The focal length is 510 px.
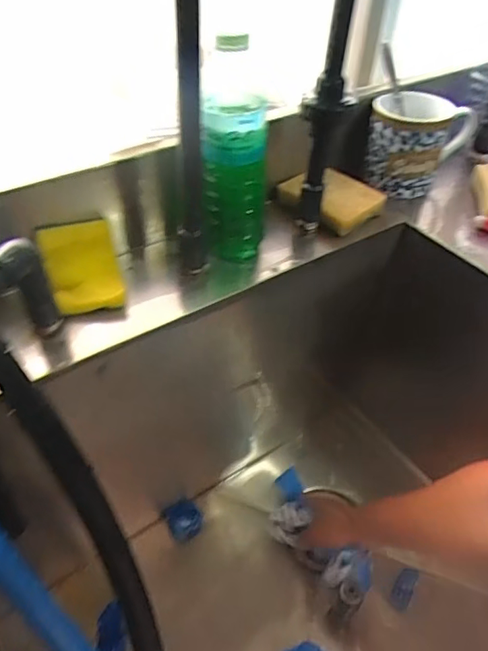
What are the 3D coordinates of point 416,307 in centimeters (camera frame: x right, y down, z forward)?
(24.2, -2.5, 71.4)

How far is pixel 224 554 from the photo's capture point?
2.194 ft

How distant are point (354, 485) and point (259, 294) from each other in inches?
16.95

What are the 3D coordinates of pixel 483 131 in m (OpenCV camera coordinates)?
(0.316, -0.255, 0.668)

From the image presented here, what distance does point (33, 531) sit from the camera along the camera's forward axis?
60.5cm

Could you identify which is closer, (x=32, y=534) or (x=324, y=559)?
(x=32, y=534)

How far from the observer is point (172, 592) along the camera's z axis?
0.630 m

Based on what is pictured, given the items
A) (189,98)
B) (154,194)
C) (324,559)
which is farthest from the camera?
(324,559)

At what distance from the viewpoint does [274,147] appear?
52.6cm

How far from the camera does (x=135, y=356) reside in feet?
1.527

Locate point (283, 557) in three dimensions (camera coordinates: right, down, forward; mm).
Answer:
(52, 308, 672)

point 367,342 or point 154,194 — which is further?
point 367,342

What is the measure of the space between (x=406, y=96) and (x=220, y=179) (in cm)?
31.2

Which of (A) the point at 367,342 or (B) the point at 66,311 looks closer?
(B) the point at 66,311

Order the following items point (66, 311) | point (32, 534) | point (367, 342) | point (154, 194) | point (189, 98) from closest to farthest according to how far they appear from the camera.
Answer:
point (189, 98) < point (66, 311) < point (154, 194) < point (32, 534) < point (367, 342)

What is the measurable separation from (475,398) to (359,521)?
35.9cm

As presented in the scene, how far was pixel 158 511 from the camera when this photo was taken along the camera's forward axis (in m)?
0.695

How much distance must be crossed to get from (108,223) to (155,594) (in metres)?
0.450

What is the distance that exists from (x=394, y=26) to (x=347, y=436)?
57.6cm

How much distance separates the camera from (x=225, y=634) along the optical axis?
2.003 feet

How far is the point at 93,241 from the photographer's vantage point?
48.5 cm

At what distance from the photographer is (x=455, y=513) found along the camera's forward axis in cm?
44.8

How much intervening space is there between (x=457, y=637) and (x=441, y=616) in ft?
0.090
